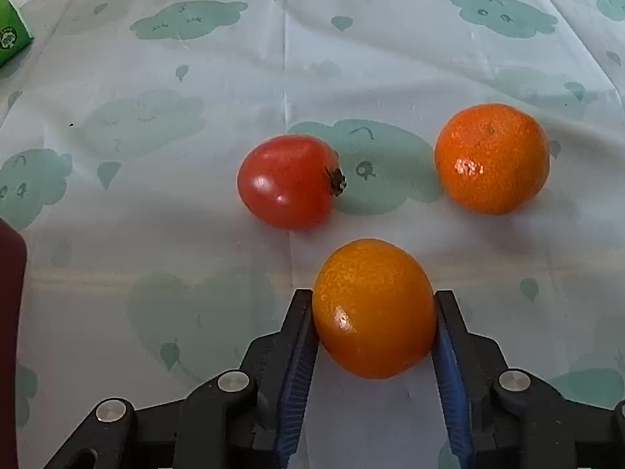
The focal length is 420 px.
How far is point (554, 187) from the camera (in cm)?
16.0
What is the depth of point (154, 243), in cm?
13.6
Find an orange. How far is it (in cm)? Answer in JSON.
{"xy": [375, 321], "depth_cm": 10.0}
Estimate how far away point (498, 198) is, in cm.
13.5
